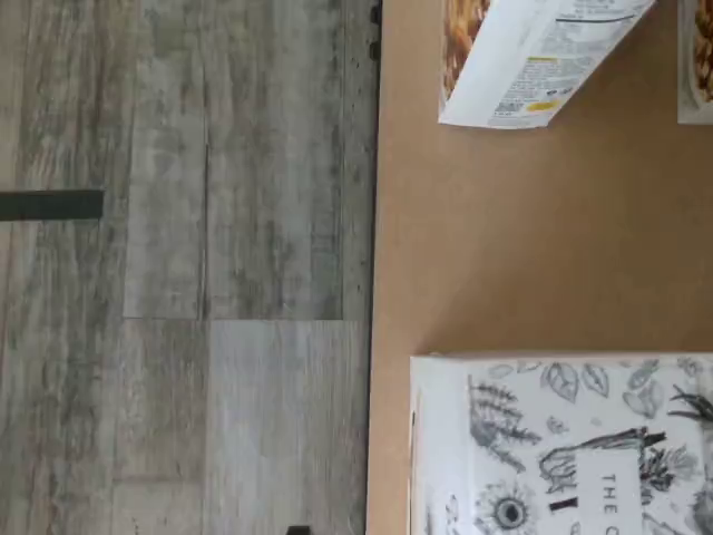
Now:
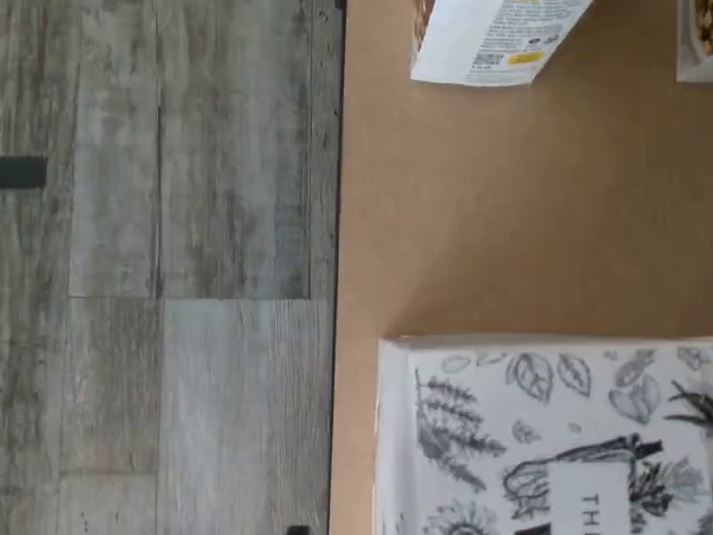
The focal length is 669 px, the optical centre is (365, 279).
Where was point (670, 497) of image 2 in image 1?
[671, 476]
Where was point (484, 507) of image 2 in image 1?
[524, 485]
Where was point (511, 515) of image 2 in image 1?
[546, 491]
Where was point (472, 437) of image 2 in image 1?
[514, 429]
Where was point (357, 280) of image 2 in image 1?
[390, 303]
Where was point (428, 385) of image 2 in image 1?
[478, 388]
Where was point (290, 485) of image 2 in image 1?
[324, 493]
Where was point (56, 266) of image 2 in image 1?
[111, 290]
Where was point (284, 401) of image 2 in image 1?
[319, 415]
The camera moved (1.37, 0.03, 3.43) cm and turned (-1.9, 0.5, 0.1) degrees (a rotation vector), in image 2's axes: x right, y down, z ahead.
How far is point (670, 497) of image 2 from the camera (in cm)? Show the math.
Same point in image 1: (671, 476)
Lens distortion: small
Without the rotation = (671, 476) rotated by (1.9, -0.5, -0.1) degrees = (662, 451)
Shift in y = 451 − 497 = -46 px
Pixels from centre = 451 − 279 = 172 px
Depth = (focal length × move down − pixels from centre × move ahead) / shift = (669 × 0.03 − 172 × 3.43) / (-46) = (20.07 − 589.96) / (-46) = -569.89 / (-46) = 12.4 cm
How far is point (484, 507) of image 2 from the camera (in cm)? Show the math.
Same point in image 1: (524, 485)
Lens distortion: small
Without the rotation = (524, 485) rotated by (1.9, -0.5, -0.1) degrees = (517, 460)
Shift in y = 460 − 507 = -47 px
Pixels from centre = 460 − 279 = 181 px
Depth = (focal length × move down − pixels from centre × move ahead) / shift = (669 × 0.03 − 181 × 3.43) / (-47) = (20.07 − 620.83) / (-47) = -600.76 / (-47) = 12.8 cm
